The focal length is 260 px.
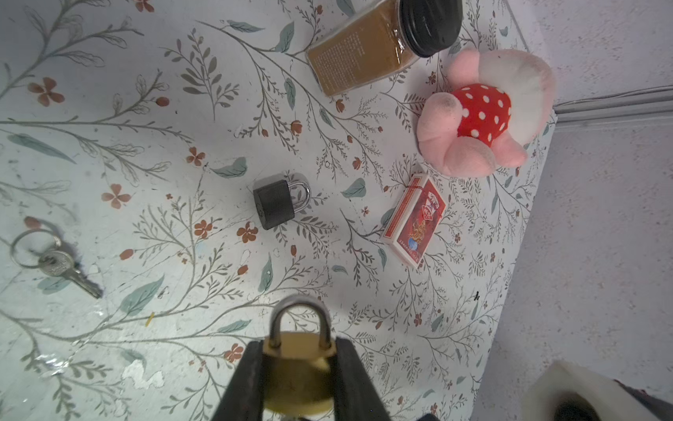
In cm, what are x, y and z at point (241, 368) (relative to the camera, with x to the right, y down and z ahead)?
(-2.7, 4.1, 7.2)

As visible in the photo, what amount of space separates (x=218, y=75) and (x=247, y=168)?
0.07 meters

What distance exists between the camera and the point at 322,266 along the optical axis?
26.5cm

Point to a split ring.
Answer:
(13, 246)

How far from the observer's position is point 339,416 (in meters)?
0.07

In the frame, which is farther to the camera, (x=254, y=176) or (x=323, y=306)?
(x=254, y=176)

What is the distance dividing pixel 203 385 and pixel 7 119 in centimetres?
20.9

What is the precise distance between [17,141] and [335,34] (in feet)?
0.67

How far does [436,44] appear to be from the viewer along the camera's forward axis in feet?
0.54

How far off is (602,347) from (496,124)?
44.2 centimetres

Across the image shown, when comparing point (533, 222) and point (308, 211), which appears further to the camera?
point (533, 222)

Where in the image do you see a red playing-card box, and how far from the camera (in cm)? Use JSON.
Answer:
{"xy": [413, 219], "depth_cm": 31.5}

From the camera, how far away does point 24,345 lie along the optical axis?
130 millimetres

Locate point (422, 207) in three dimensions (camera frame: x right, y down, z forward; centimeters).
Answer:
(9.6, -0.3, 32.4)

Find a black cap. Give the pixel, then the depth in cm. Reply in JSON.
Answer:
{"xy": [432, 12], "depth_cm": 15.8}

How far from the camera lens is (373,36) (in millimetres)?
171

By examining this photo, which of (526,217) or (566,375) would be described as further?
(526,217)

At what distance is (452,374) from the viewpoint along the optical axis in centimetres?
46.7

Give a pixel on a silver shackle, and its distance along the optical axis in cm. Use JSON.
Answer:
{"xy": [307, 198], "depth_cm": 23.5}

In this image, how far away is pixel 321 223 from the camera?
0.26 metres

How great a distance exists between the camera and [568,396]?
111mm

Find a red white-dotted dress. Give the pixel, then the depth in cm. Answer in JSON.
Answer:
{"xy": [483, 112], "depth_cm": 29.8}
